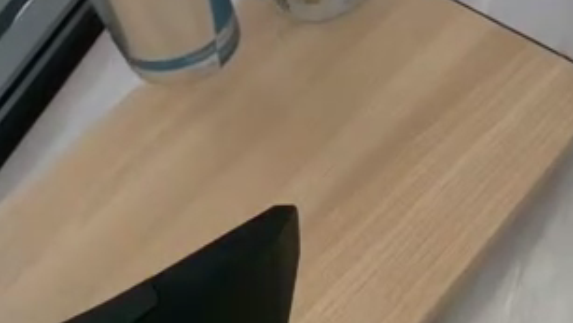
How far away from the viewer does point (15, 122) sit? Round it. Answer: Roughly 41 centimeters.
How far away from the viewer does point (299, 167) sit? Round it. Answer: Looks like 28 centimeters.
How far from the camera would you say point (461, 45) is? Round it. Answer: Depth: 29 centimeters.
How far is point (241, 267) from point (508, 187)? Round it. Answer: roughly 19 centimeters
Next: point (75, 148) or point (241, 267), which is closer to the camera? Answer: Closer: point (241, 267)
